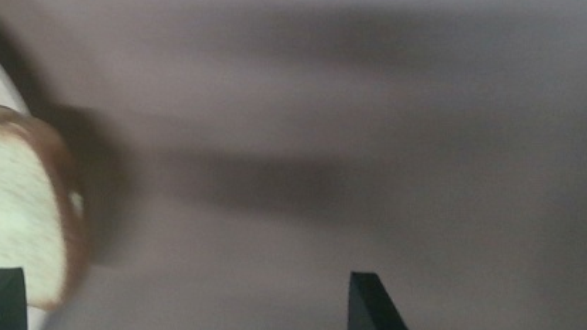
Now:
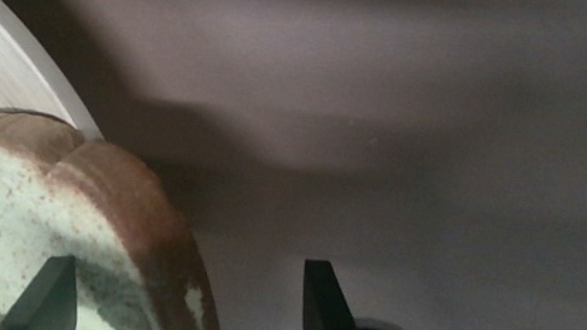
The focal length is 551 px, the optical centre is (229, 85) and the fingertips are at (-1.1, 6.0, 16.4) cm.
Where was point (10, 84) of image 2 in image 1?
out of view
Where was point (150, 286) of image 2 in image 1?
[54, 188]
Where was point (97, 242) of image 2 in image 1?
[27, 167]
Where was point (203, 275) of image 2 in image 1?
[83, 189]
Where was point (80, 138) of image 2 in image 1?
[20, 115]
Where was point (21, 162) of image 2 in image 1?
out of view
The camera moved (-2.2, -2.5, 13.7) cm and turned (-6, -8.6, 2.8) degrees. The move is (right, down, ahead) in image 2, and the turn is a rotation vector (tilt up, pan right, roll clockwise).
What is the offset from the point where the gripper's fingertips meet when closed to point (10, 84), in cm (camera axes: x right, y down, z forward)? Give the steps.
Match in image 1: out of view, so can't triangulate
Depth by eye ≈ 18.3 cm
Right of the camera = (x − centre x) × depth / focal length = (10 − 229) × 18.3 / 551 = -7.3 cm
Down from the camera = (y − centre y) × depth / focal length = (84 − 85) × 18.3 / 551 = 0.0 cm
From the fingertips = (right, down, depth) − fingertips = (-7.3, 0.0, 18.3) − (-1.1, 6.0, 16.4) = (-6.2, -6.0, 1.9) cm
Is that point where the fingertips would close? no
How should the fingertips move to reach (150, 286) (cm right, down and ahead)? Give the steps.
Match in image 1: (54, 188)
Lens distortion: small
Without the rotation = (54, 188) rotated by (6, 8.6, -2.8) degrees = (147, 133)
Parallax in y = 133 − 286 = -153 px
Pixels from centre = 133 − 85 = 48 px
Depth = (focal length × move down − pixels from centre × move ahead) / parallax = (551 × (-2.5) − 48 × 13.7) / (-153) = (-1377.5 − 657.6) / (-153) = -2035.1 / (-153) = 13.3 cm
Right of the camera = (x − centre x) × depth / focal length = (150 − 229) × 13.3 / 551 = -1.9 cm
Down from the camera = (y − centre y) × depth / focal length = (286 − 85) × 13.3 / 551 = 4.9 cm
From the fingertips = (right, down, depth) − fingertips = (-1.9, 4.9, 13.3) − (-1.1, 6.0, 16.4) = (-0.8, -1.1, -3.1) cm
Is that point where the fingertips would close? maybe
